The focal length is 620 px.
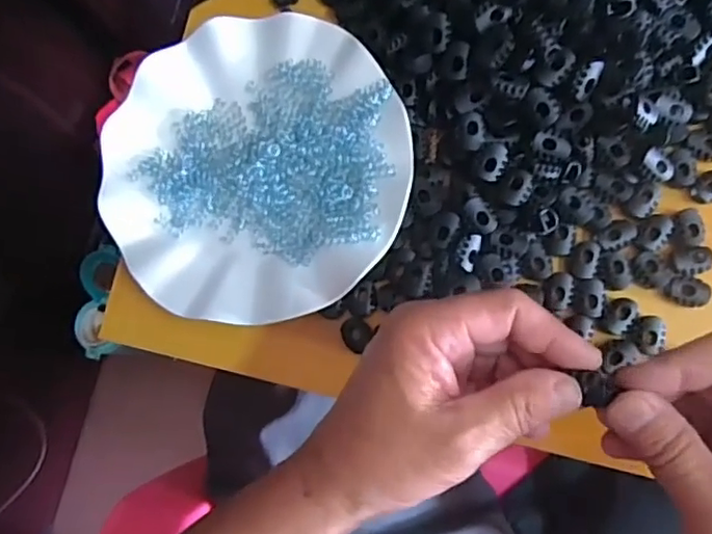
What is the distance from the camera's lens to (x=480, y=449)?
241 mm

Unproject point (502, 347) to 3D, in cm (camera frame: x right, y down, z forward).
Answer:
(6.8, 3.8, 28.7)

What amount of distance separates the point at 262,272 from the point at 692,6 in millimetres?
286

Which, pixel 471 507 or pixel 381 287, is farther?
pixel 471 507

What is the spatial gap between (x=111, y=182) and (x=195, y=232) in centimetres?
5.9

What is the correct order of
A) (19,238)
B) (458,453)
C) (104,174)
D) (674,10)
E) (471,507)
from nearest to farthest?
1. (458,453)
2. (674,10)
3. (104,174)
4. (471,507)
5. (19,238)

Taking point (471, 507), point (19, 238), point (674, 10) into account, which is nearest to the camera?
point (674, 10)

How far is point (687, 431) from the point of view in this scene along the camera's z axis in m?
0.247

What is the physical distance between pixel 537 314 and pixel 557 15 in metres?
0.168

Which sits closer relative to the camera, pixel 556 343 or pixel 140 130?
pixel 556 343

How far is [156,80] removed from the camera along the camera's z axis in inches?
15.24

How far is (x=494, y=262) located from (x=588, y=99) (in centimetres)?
10.3

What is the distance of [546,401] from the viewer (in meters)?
0.254

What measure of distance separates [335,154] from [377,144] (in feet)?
0.086

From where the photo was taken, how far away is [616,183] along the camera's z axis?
1.165ft

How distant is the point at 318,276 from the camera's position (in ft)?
1.189

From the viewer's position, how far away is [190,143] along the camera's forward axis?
386 mm

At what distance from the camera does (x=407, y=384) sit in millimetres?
249

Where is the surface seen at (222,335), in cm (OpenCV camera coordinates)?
(-8.1, 4.2, 37.5)

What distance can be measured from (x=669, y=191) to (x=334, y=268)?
197mm

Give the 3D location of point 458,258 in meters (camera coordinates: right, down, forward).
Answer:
(0.058, -0.005, 0.346)

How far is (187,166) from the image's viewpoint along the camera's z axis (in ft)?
1.249

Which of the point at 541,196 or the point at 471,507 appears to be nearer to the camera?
the point at 541,196
